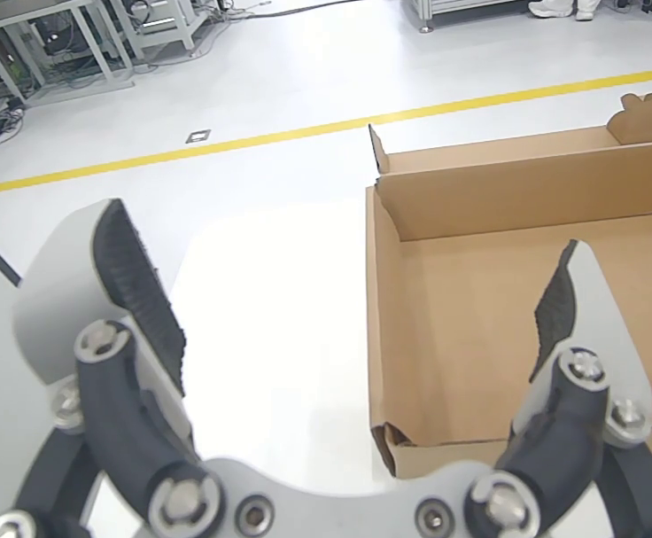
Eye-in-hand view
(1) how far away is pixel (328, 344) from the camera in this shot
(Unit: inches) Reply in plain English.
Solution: In this image, the depth of pixel (328, 344) is roughly 13.8 in.
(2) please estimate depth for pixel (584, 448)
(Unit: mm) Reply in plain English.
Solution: The distance between the lens and pixel (584, 448) is 71 mm.
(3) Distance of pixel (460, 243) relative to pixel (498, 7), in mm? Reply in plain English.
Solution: The distance separating pixel (498, 7) and pixel (460, 243) is roughly 3186 mm.
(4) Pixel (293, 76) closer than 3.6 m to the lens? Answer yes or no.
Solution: yes
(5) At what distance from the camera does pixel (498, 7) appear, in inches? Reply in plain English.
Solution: Pixel (498, 7) lies at roughly 108.1 in from the camera.
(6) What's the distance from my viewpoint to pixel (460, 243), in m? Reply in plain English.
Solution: Pixel (460, 243) sits 0.382 m from the camera.
